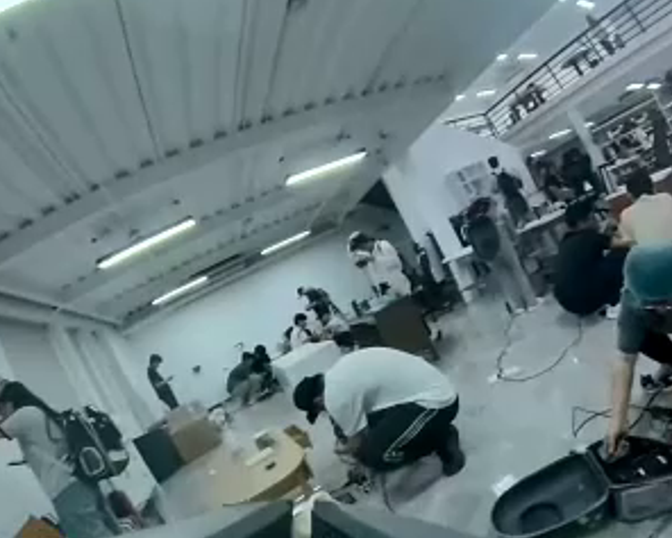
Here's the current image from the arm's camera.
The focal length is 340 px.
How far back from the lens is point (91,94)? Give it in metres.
1.834 metres
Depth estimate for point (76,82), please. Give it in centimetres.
167.5 centimetres
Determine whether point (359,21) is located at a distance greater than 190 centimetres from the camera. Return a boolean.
true
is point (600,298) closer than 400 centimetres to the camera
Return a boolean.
true
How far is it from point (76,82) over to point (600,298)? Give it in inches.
149.3 inches
